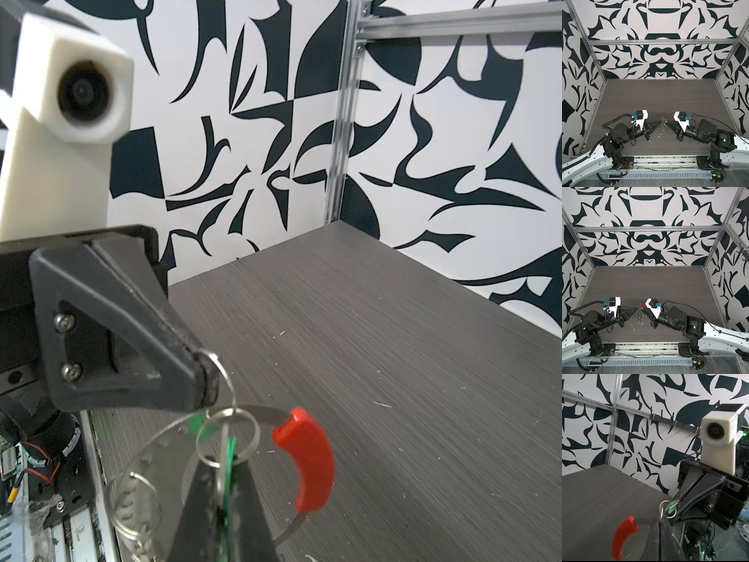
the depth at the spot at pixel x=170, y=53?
0.559 m
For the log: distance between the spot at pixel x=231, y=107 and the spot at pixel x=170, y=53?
0.152 m
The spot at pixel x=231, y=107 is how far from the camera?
0.676 m
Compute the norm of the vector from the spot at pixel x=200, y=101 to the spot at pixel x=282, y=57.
0.199 m
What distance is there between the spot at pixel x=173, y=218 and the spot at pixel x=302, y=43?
0.438 m
